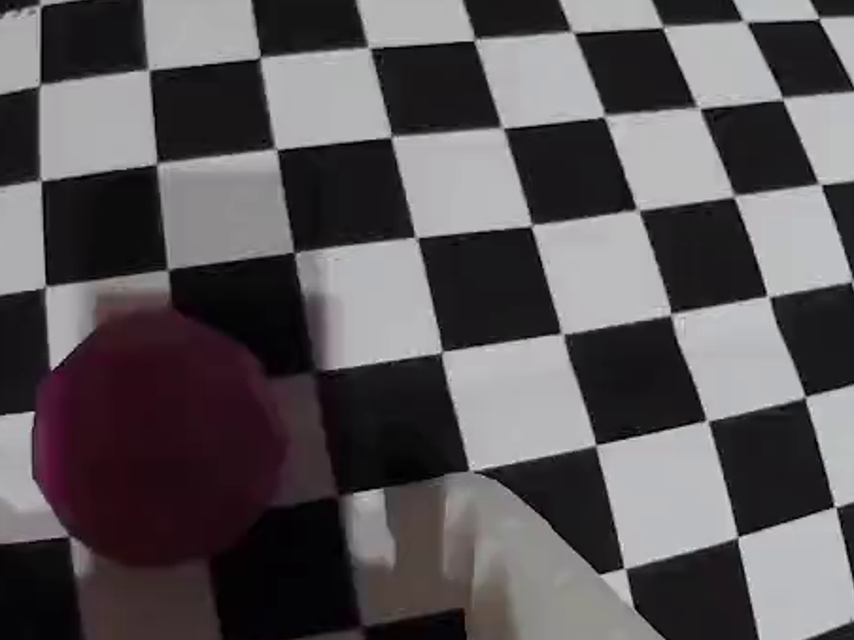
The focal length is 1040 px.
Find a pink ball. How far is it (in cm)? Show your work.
Location: (157, 429)
Edge pixels: (69, 530), (246, 354)
Span in pixels = √((246 − 69)² + (530 − 354)²) = 250 px
Actual span ≈ 3.3 cm
Depth = focal length × actual span ÷ span in pixels = 1040 × 3.3 ÷ 250 = 13.7 cm
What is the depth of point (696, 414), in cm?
16.2
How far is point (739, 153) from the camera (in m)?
0.182
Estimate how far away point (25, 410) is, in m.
0.154
